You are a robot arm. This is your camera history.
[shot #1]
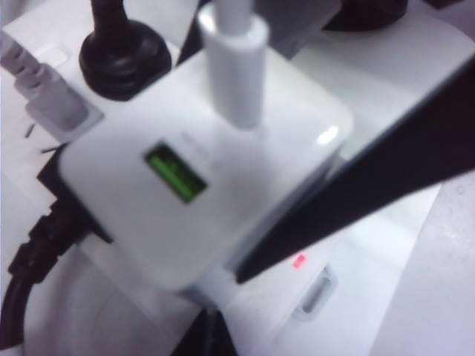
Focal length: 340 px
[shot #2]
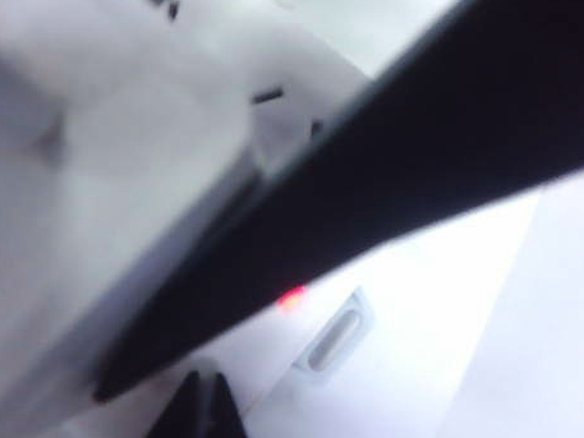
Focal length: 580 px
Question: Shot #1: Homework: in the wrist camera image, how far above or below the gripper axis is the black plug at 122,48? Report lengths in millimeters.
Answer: Up 57 mm

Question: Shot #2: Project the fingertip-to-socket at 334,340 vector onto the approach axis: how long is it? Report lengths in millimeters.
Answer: 21 mm

